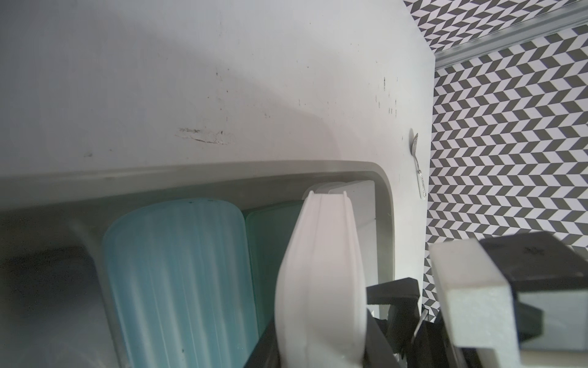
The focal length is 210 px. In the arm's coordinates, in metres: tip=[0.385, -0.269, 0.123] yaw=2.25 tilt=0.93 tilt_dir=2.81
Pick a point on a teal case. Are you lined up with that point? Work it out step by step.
Teal case: pixel (178, 270)
Going straight down, the gripper lands at: (225, 266)
Error right in the image: about -0.030 m
Error up in the image: about 0.006 m
Image right, in the arm's axes = (cos(yaw), sin(yaw)) = (cos(2.25), sin(2.25)) = (-0.628, 0.778)
Image up, in the arm's axes = (-sin(yaw), cos(yaw)) = (-0.778, -0.628)
Move = error right * image right + error up * image up = -0.030 * (-0.628, 0.778) + 0.006 * (-0.778, -0.628) = (0.014, -0.027) m
New position = tip + move = (0.385, -0.269) + (0.014, -0.027) = (0.399, -0.296) m
Distance to move = sqrt(0.014^2 + (-0.027)^2) = 0.030 m
Lined up (within 0.02 m)? 0.030 >= 0.02, so no
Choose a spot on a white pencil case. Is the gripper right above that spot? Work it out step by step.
White pencil case: pixel (318, 270)
Going straight down, the gripper lands at: (225, 266)
Error right in the image: about -0.013 m, ignoring height (the point only appears right of the landing spot because of the viewpoint)
Error up in the image: about 0.025 m
Image right, in the arm's axes = (cos(yaw), sin(yaw)) = (cos(2.25), sin(2.25)) = (-0.628, 0.778)
Image up, in the arm's axes = (-sin(yaw), cos(yaw)) = (-0.778, -0.628)
Move = error right * image right + error up * image up = -0.013 * (-0.628, 0.778) + 0.025 * (-0.778, -0.628) = (-0.011, -0.026) m
New position = tip + move = (0.385, -0.269) + (-0.011, -0.026) = (0.374, -0.295) m
Distance to move = sqrt((-0.011)^2 + (-0.026)^2) = 0.028 m
Lined up (within 0.02 m)? 0.028 >= 0.02, so no
